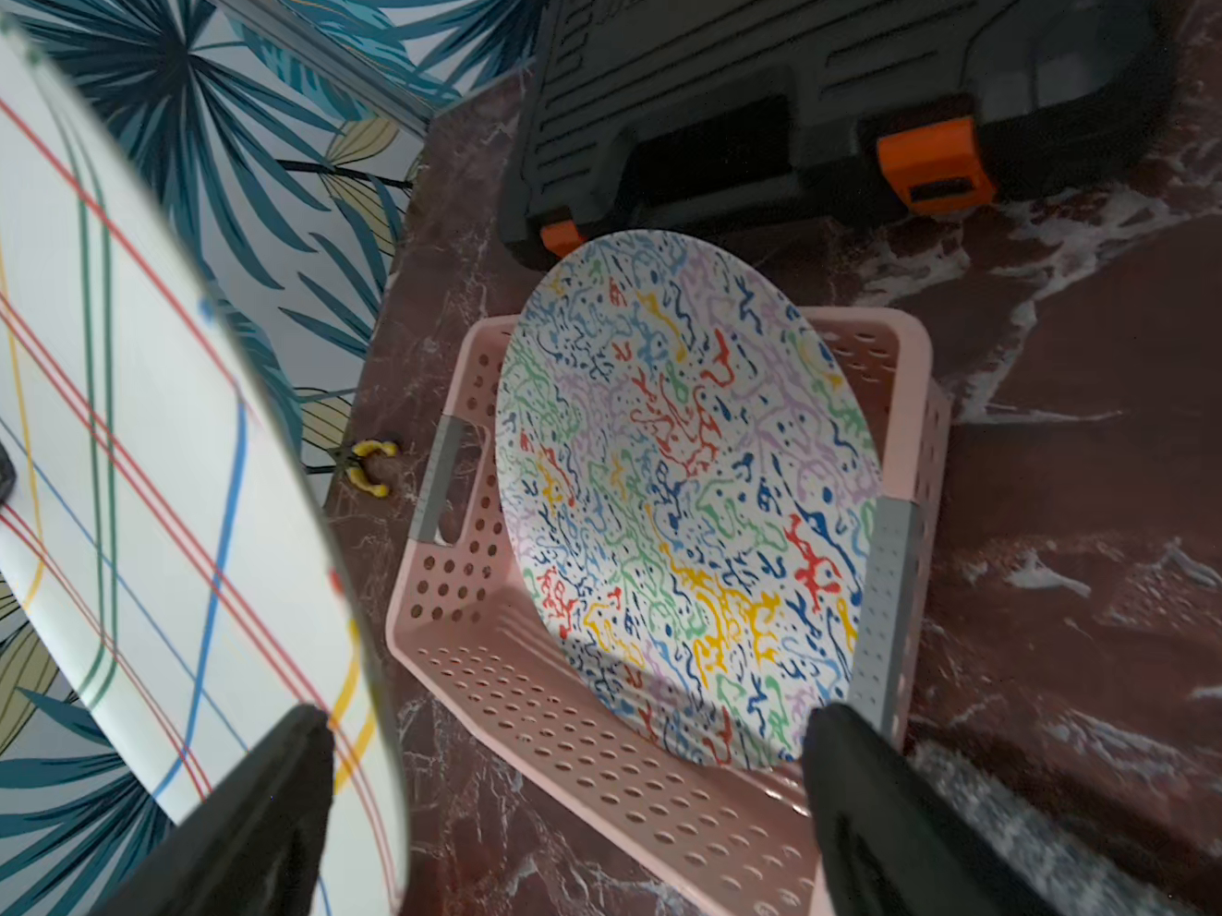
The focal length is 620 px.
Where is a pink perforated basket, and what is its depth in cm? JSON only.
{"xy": [712, 825], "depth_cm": 27.5}
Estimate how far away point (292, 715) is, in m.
0.09
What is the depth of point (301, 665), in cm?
13.3
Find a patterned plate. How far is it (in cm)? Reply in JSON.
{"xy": [682, 432], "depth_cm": 30.9}
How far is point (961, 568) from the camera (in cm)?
26.5
